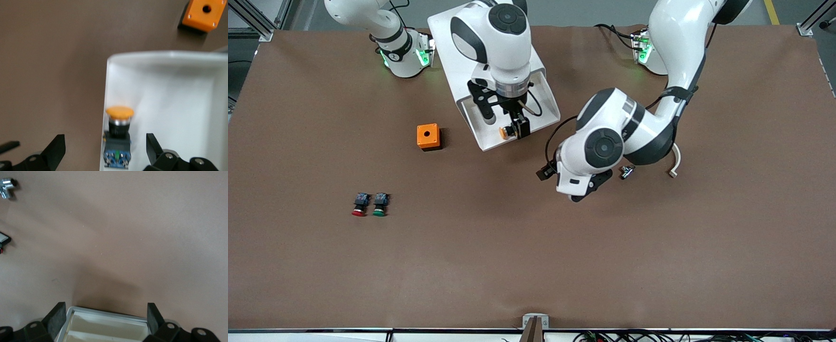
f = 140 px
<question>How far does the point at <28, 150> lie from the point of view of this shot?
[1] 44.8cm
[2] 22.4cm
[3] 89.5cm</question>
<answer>1</answer>
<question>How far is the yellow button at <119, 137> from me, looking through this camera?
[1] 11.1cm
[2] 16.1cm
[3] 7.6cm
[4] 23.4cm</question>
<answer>4</answer>
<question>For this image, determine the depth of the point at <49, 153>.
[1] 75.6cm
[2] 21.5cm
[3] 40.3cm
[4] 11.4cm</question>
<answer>4</answer>
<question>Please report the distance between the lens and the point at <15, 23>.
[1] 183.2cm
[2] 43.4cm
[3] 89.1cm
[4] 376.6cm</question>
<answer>2</answer>
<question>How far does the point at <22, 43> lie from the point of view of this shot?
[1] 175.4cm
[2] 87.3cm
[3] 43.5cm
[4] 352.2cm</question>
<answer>3</answer>
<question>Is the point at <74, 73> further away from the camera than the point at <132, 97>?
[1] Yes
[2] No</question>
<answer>1</answer>
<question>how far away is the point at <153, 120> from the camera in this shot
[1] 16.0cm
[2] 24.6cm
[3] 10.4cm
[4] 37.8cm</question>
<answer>2</answer>
